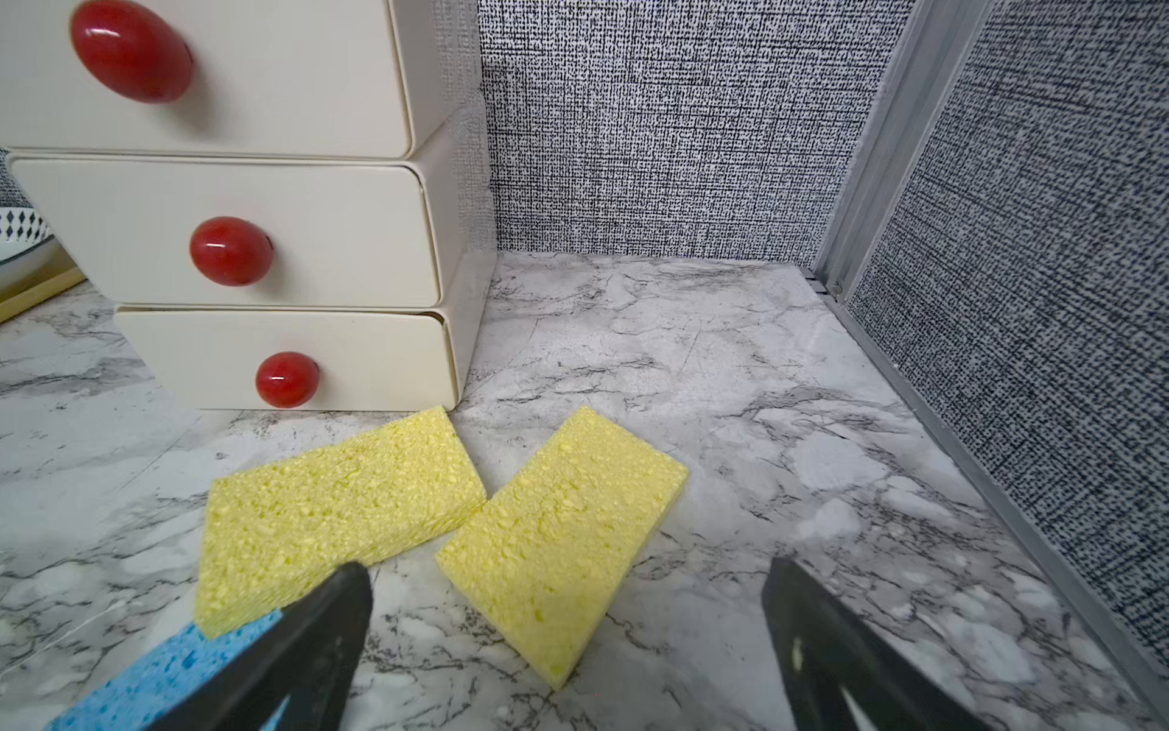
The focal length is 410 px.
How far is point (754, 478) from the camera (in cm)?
23.9
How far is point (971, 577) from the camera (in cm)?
19.8
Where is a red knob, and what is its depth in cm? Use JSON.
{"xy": [229, 242], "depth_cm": 17.8}
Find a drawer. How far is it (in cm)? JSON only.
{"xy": [359, 224], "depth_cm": 19.2}
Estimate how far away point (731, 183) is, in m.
0.385
